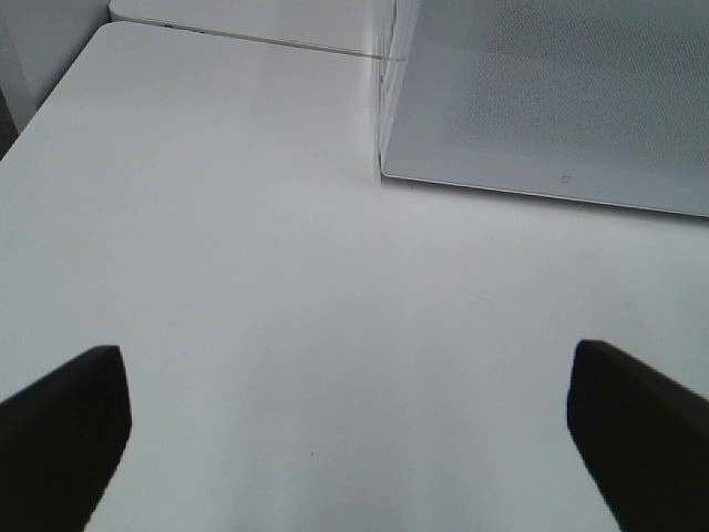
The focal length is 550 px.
distance camera to the surface at 278,37	674 millimeters.
range to the surface at 695,225	509 millimeters.
closer one (the surface at 669,70, the surface at 410,515)	The surface at 410,515.
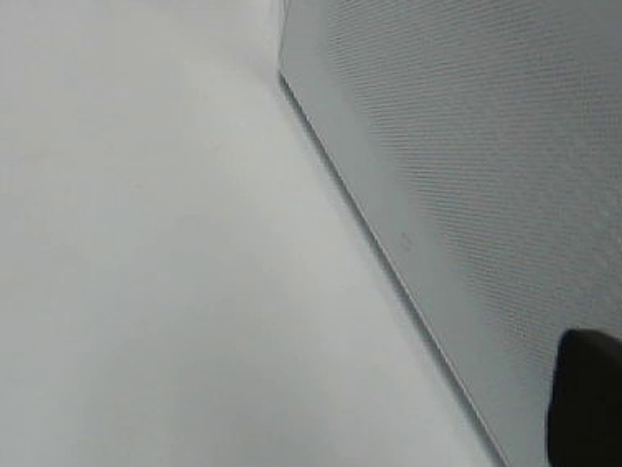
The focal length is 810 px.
distance camera to the surface at 550,83	312 millimeters.
range to the surface at 391,122	430 millimeters.
closer one (the surface at 591,76, the surface at 604,434)	The surface at 604,434.
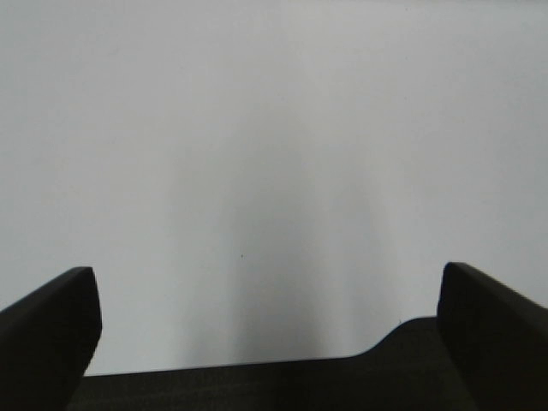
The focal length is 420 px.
distance camera to the surface at 179,334	322 millimeters.
range to the surface at 321,273	345 millimeters.
closer one (the surface at 389,354, the surface at 318,46)	The surface at 389,354.
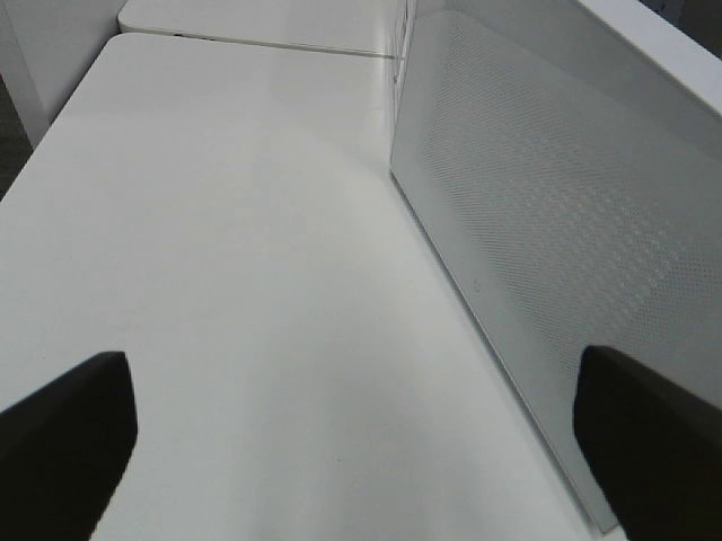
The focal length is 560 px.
distance camera to the surface at 208,303	448 millimeters.
range to the surface at 93,307	439 millimeters.
closer one (the surface at 308,463, the surface at 696,236)	The surface at 696,236.
